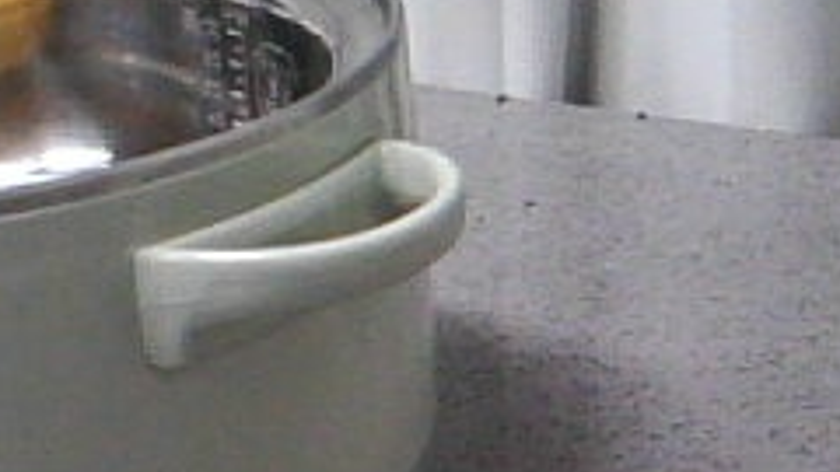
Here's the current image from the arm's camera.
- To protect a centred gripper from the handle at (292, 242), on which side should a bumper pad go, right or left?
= left
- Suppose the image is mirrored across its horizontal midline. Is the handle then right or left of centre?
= left
